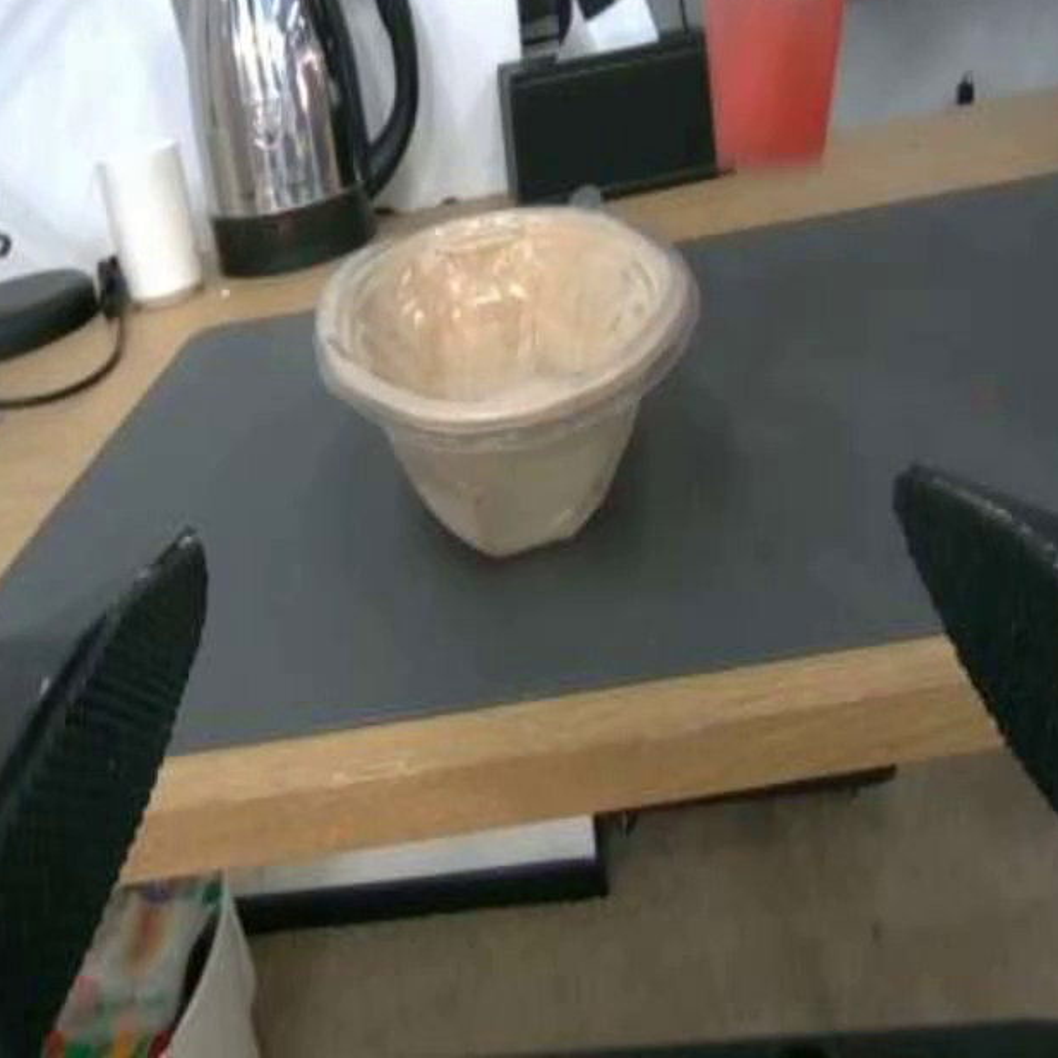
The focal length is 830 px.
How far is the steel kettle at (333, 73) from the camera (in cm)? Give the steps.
Physical size ~ 19.8 cm
Opposite edges: (191, 93), (415, 62)
Size in the image = sqrt((415 - 191)**2 + (93 - 62)**2) = 226 px
Depth = focal length * physical size / size in the image = 830 * 19.8 / 226 = 72.7 cm
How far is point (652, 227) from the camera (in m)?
0.65
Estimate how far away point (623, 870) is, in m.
1.23
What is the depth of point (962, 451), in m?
0.32
